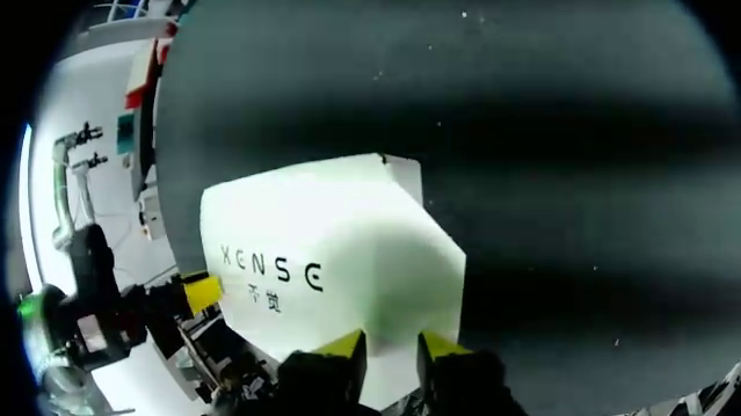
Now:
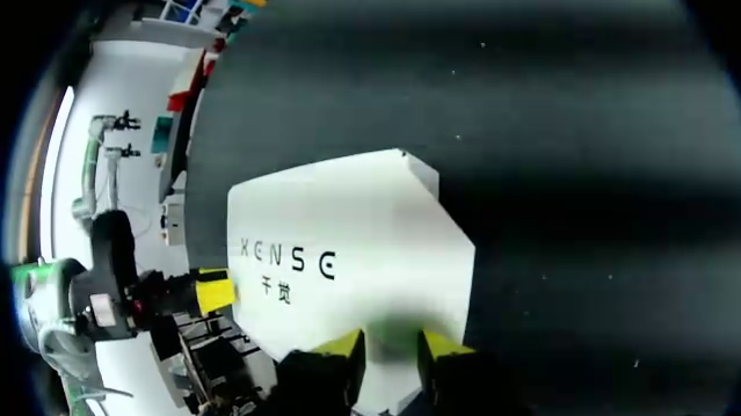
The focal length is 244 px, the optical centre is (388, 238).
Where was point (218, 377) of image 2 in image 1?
[223, 359]
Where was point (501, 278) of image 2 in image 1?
[489, 280]
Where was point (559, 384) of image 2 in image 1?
[546, 366]
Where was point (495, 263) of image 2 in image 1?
[483, 266]
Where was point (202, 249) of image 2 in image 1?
[184, 247]
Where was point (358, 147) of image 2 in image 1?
[328, 145]
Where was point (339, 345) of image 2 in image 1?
on the gripper
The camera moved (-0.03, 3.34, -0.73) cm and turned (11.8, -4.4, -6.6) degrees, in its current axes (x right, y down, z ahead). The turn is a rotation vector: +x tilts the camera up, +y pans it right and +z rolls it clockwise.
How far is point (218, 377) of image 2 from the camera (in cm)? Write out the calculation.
In image 1: (223, 359)
Lens distortion: too large to triangulate
Estimated depth ≈ 194.2 cm
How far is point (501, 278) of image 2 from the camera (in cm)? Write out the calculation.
In image 1: (489, 280)
Lens distortion: too large to triangulate
Estimated depth ≈ 12.2 cm
